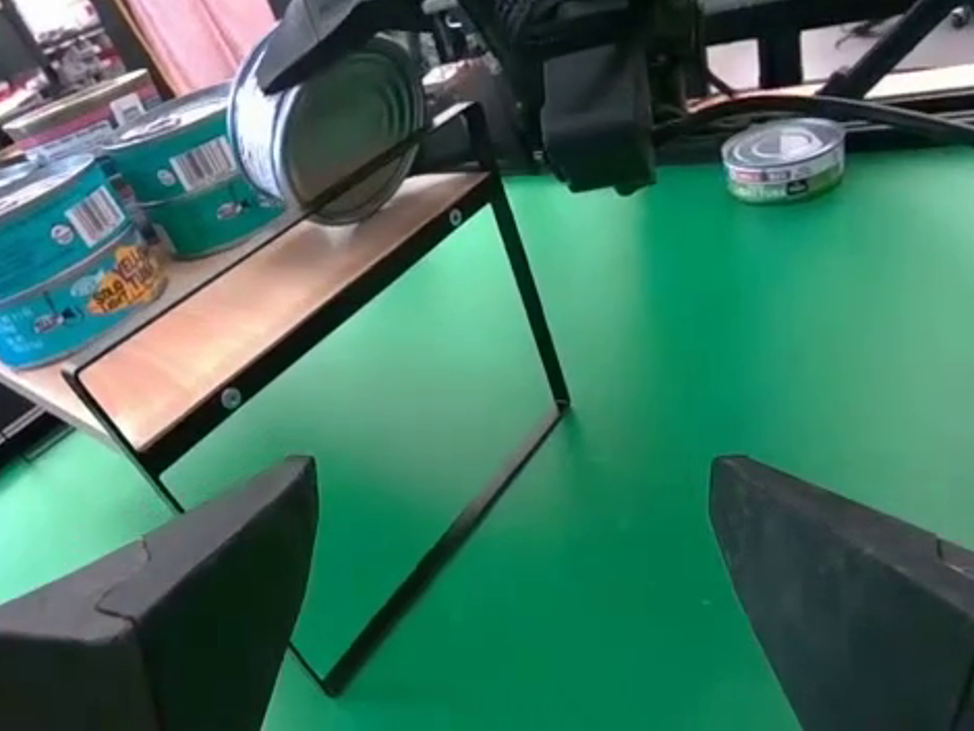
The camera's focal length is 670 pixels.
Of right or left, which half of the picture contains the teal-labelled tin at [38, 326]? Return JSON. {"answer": "left"}
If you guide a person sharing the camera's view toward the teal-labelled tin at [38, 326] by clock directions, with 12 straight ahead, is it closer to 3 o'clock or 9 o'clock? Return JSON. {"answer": "9 o'clock"}
